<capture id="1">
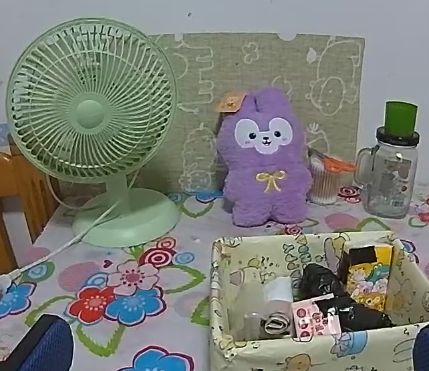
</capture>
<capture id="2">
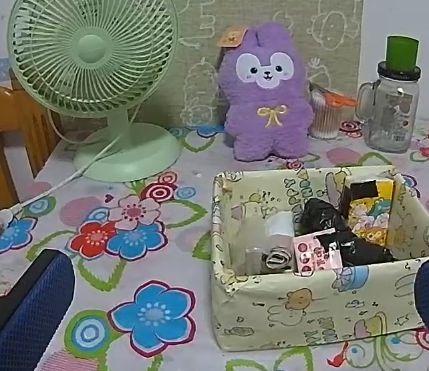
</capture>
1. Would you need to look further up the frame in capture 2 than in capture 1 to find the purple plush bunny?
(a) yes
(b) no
a
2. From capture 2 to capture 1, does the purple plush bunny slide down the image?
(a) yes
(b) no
a
